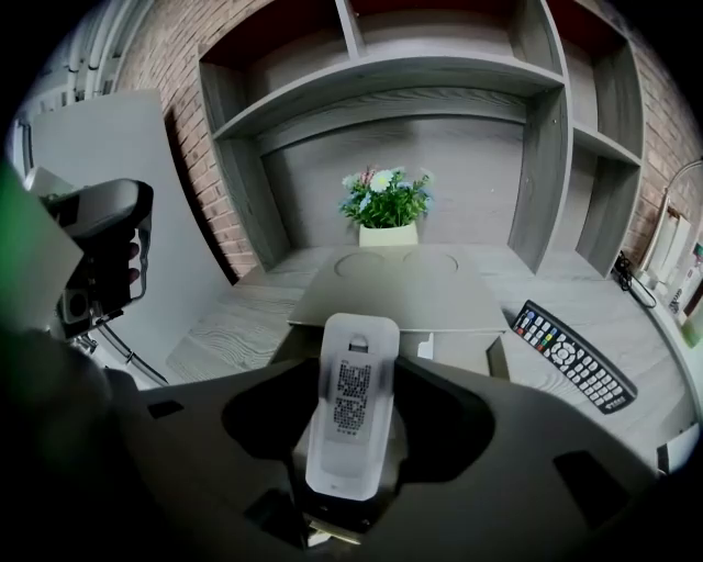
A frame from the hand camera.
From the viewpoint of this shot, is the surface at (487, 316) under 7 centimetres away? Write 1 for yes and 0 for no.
0
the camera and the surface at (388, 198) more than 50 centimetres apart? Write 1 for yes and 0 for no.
0
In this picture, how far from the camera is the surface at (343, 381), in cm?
~9 centimetres
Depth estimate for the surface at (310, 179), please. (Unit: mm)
~364 millimetres
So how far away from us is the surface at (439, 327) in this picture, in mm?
~146 millimetres
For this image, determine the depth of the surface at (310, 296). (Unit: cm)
~22 centimetres
